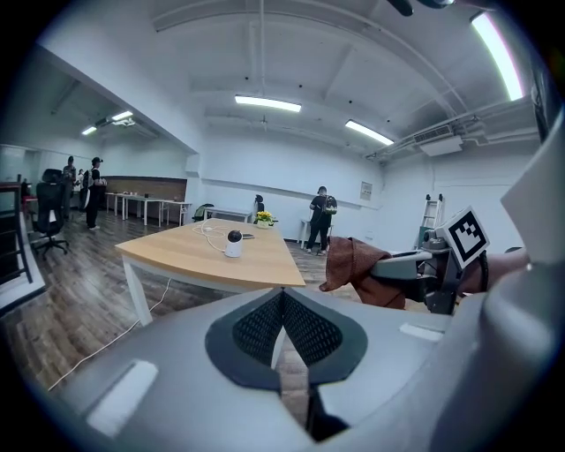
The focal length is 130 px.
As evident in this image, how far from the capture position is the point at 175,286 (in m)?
1.142

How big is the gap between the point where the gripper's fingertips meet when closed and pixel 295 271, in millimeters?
434

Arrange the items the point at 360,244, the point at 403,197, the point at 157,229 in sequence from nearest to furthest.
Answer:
the point at 360,244
the point at 157,229
the point at 403,197

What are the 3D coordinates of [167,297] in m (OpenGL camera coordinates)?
(-1.110, -0.718, -0.960)

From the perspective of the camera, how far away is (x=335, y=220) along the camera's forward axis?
3.866 m

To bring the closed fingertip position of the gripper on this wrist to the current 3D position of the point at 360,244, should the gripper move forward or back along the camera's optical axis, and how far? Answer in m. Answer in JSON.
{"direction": "forward", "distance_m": 0.101}

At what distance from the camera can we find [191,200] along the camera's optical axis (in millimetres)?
3294

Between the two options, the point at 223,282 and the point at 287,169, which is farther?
the point at 287,169

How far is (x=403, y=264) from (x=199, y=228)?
1106mm

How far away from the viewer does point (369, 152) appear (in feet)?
10.917

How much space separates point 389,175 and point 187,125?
580.6 centimetres

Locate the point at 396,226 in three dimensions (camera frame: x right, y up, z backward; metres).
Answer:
(3.346, -0.086, -3.157)

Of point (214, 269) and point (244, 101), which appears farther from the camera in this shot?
point (244, 101)

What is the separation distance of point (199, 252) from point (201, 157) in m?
3.731

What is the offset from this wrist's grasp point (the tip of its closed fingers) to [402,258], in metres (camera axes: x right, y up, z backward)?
(0.171, 0.002, -0.044)

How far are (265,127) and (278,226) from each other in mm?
2725

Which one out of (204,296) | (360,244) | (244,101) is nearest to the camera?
(360,244)

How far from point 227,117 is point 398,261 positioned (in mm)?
4096

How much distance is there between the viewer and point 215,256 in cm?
52.9

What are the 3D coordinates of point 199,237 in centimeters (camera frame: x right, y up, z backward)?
(-49.4, -8.2, -72.4)

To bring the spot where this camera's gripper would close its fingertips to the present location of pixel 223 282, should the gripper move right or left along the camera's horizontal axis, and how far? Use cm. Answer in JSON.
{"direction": "left", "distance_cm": 19.7}

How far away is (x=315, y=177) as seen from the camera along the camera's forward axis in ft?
11.792

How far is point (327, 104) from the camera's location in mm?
2152

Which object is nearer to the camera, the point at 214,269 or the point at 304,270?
the point at 214,269

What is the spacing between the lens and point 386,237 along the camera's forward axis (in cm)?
349.5

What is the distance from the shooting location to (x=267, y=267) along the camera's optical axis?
1.685 feet

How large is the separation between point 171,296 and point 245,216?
6.616 ft
